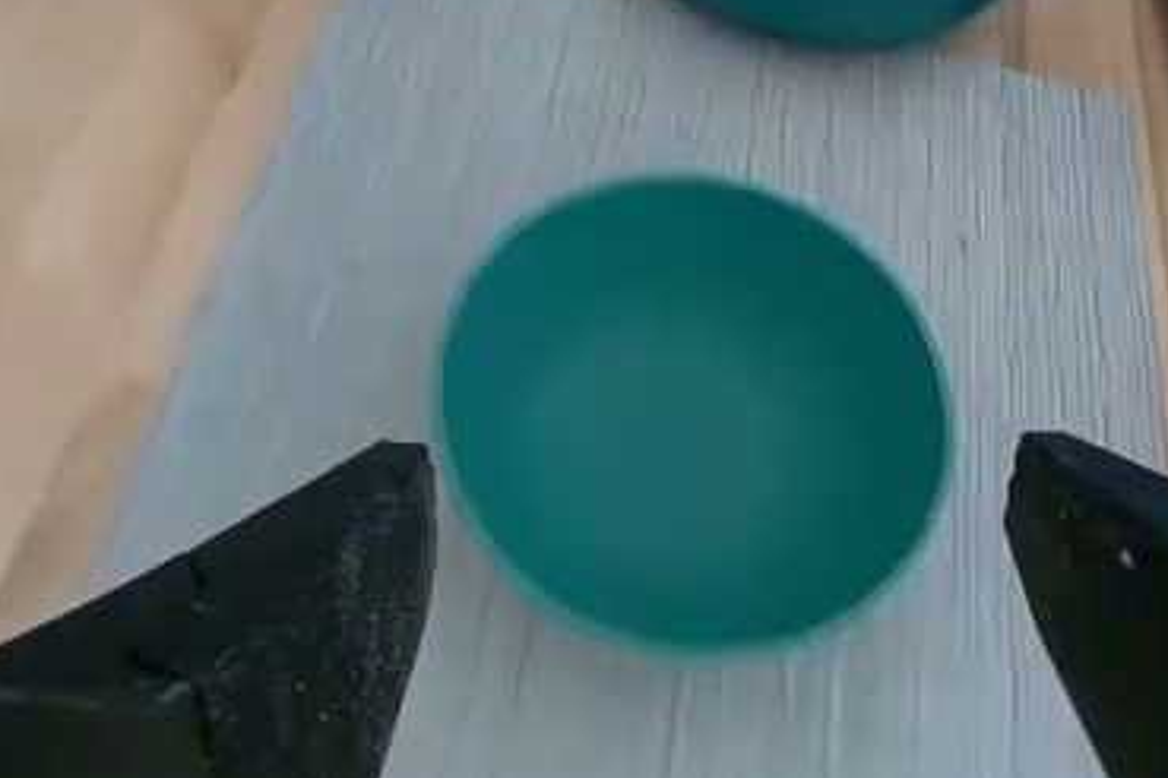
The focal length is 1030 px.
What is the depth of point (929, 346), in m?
0.312
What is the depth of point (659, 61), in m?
0.450
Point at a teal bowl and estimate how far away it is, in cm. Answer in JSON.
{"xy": [694, 406], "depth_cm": 35.3}
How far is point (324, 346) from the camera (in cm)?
36.1
